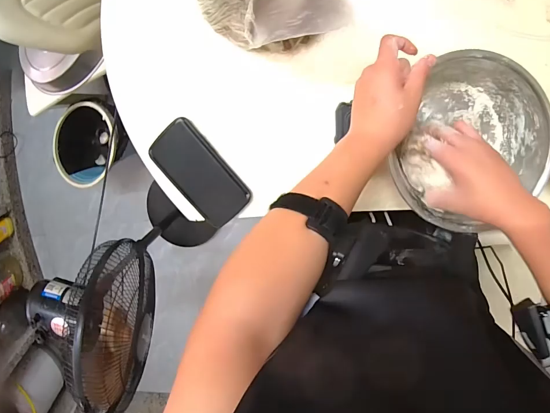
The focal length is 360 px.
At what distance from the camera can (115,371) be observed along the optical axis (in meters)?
0.488

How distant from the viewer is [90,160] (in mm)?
1203

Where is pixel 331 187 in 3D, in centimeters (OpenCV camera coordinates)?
(5.1, -1.7, 32.5)

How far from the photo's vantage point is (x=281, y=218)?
305mm

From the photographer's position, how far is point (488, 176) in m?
0.325

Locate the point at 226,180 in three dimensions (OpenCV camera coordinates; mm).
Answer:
(-71, -39, 514)

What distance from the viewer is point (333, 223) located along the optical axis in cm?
30.8

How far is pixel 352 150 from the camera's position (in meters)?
0.343

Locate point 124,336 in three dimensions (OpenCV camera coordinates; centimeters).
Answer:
(-29.2, 21.7, 58.7)

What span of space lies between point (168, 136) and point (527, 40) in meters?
0.566

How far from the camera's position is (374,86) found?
0.359 metres

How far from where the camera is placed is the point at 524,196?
30.8cm

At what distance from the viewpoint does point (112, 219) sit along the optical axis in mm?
1452

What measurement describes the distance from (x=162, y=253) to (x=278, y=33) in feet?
4.241
